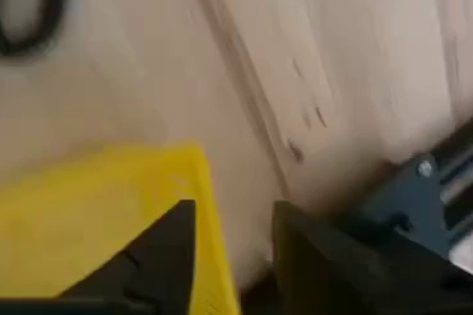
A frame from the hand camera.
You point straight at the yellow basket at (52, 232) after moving 0.080 m to the left and 0.047 m down.
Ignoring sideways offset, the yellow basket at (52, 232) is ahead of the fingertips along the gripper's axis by 0.068 m.
